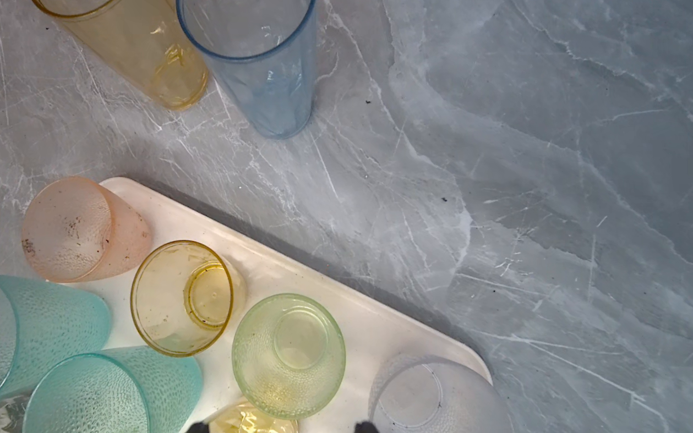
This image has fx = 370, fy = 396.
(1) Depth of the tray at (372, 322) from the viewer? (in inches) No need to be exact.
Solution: about 12 in
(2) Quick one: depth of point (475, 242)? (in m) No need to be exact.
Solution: about 0.33 m
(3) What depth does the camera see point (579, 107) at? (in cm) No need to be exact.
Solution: about 36 cm
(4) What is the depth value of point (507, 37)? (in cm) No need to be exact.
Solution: about 37 cm
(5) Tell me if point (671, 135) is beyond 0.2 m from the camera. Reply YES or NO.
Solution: YES
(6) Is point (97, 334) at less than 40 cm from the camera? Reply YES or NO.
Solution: YES
